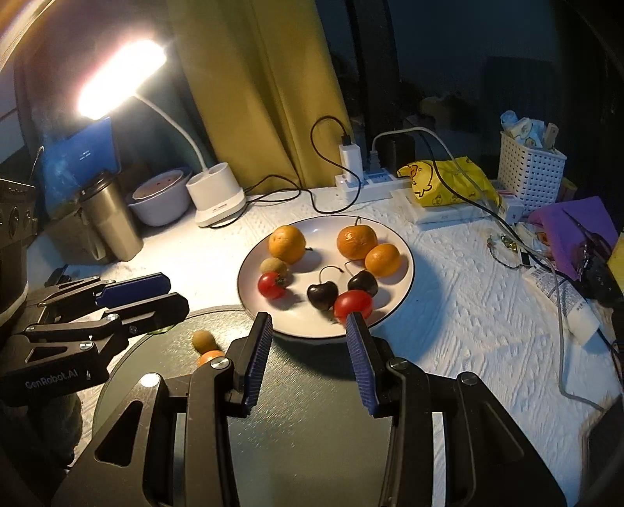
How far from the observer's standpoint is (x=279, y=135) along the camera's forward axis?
379 mm

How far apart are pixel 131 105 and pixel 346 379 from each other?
0.639m

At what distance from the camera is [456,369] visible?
0.153m

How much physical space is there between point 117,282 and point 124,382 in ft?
0.486

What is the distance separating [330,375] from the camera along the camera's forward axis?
0.175 metres

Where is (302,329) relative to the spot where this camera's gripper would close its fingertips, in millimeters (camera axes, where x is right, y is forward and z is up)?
(-6, 73, -28)

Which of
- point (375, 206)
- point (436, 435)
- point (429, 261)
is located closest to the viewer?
point (436, 435)

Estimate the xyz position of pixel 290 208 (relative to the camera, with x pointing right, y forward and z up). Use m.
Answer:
(-0.030, 0.400, 0.079)

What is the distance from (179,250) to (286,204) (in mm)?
201

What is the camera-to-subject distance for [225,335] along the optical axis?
22.2cm

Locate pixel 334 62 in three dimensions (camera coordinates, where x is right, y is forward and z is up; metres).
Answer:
(0.048, 0.331, 0.350)

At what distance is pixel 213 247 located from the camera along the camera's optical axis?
348 millimetres

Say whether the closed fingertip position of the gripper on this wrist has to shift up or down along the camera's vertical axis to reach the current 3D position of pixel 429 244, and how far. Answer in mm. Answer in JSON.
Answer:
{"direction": "up", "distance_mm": 50}

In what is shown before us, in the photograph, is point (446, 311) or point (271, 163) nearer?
point (446, 311)

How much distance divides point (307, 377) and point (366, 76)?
452 millimetres

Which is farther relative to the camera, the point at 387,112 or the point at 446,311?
the point at 387,112

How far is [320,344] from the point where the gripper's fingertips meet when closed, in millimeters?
82

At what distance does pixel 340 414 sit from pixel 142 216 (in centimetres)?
46.4

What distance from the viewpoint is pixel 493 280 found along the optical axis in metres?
0.205

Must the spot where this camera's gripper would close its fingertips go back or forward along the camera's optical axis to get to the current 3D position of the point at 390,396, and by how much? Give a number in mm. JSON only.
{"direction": "back", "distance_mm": 63}

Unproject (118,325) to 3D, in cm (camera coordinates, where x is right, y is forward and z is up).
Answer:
(-9.8, 9.1, -3.7)

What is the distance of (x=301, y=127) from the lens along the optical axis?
36.2 cm

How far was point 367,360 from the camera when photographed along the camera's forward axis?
81mm

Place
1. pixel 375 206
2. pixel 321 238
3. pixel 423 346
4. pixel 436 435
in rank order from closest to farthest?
pixel 436 435, pixel 423 346, pixel 321 238, pixel 375 206

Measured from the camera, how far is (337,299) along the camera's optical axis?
200 millimetres

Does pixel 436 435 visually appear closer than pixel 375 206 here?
Yes

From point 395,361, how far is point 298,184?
1.369ft
